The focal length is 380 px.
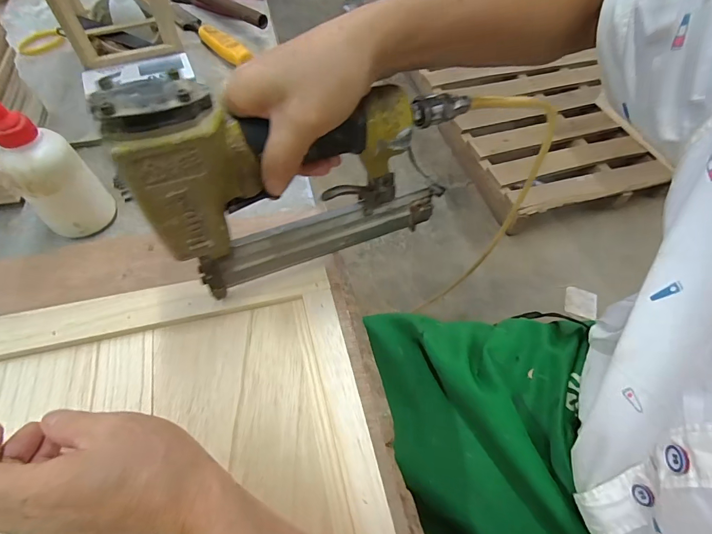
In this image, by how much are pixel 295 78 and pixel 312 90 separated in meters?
0.011

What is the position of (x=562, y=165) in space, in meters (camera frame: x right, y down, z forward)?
(0.784, -0.384, 1.446)

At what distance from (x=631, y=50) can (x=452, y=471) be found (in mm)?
341

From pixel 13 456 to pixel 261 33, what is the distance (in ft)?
1.950

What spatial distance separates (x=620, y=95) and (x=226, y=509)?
0.360 meters

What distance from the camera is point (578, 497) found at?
250 millimetres

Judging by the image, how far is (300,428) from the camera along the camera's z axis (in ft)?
0.934

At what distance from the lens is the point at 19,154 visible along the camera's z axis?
12.27 inches

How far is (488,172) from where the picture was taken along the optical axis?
1.342 m

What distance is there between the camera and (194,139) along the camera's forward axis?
205 millimetres

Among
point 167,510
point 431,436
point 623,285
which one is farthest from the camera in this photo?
point 623,285

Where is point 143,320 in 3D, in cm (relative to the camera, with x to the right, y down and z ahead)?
(-17.5, 4.4, 31.4)

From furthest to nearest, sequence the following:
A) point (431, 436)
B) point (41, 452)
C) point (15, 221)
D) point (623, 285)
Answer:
point (623, 285) → point (15, 221) → point (431, 436) → point (41, 452)

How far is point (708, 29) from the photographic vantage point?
8.10 inches

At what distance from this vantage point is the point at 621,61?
25.1 centimetres

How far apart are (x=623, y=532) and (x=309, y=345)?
0.776 ft

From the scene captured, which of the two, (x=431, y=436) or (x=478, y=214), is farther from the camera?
(x=478, y=214)

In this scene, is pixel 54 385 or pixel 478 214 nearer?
pixel 54 385

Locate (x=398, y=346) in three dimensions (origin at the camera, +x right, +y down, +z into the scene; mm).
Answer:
(48, 90, 430)

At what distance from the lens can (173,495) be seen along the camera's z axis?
211 mm

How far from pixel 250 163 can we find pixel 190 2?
0.571 metres

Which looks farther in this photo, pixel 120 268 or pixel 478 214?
pixel 478 214

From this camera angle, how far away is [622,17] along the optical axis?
0.799ft
